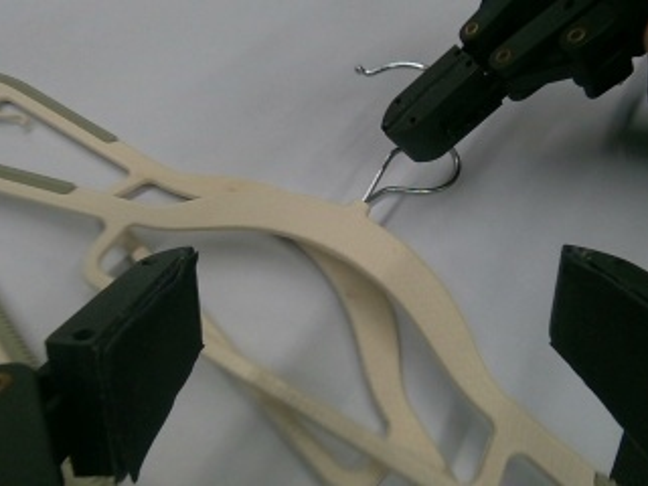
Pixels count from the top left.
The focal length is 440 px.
Give me the depth of the point at column 644, row 426. In inches, please. Number only.
2.9
How far is the point at column 620, row 175 from where the picture was taken? In inches, please. Number only.
8.7
Of the point at column 333, row 434 and the point at column 15, row 94, which is a longer way from the camera?
point at column 15, row 94
Depth estimate for the point at column 381, row 385, please. In inches, please. Number only.
6.0
Distance of the point at column 167, row 92 from the lens? In inches, please. Number only.
9.1
what depth is the point at column 608, row 397 at
In inches, please. Number only.
3.2
Between the point at column 644, row 426 and the point at column 15, row 94, what's the distance? In inches, please. Number only.
10.8
Between the point at column 333, row 434 and the point at column 608, row 397, how far is it? In inches, please. Number only.
3.4
